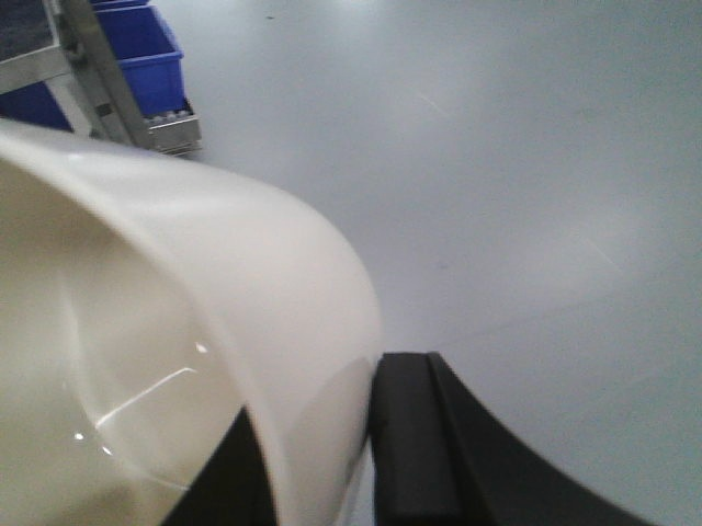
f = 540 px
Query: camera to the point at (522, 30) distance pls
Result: Roughly 6.7 feet
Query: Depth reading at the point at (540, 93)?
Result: Roughly 5.8 feet
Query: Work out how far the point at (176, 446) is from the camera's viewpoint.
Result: Roughly 0.6 feet
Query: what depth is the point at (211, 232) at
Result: Roughly 0.4 feet
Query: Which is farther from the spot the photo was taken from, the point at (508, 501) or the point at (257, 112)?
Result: The point at (257, 112)
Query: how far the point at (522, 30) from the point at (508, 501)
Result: Roughly 7.3 feet
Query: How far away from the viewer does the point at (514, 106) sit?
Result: Roughly 5.7 feet
